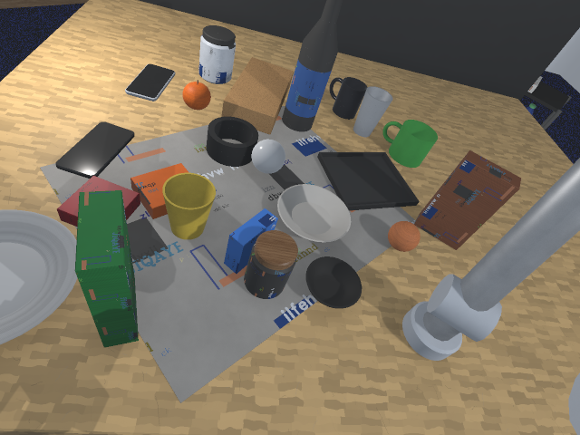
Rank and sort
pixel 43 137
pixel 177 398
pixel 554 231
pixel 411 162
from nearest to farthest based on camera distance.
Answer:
1. pixel 554 231
2. pixel 177 398
3. pixel 43 137
4. pixel 411 162

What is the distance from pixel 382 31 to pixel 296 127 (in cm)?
60.2

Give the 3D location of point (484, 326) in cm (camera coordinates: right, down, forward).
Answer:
(25.0, 14.0, 44.8)

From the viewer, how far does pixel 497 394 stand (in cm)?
51.5

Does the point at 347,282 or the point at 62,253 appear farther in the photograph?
the point at 347,282

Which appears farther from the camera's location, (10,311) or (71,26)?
(71,26)

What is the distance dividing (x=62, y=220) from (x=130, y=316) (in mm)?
234

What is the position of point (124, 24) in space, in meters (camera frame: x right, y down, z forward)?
(-0.454, -0.529, 0.957)

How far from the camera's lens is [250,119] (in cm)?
77.2

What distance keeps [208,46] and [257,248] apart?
57.5 cm

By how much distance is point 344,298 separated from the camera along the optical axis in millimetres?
548

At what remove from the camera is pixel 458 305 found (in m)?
0.45

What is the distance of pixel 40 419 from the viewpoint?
1.201ft

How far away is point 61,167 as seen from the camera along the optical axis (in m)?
0.58

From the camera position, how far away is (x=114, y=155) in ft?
2.05

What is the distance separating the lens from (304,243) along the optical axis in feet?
2.00

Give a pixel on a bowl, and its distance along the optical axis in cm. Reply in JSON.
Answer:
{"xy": [333, 282], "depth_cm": 56.7}

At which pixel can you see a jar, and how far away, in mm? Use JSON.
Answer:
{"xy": [270, 264], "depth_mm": 452}

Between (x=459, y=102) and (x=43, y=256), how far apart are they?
1.24 metres

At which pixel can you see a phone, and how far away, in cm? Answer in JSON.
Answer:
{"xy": [95, 150], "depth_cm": 61.7}
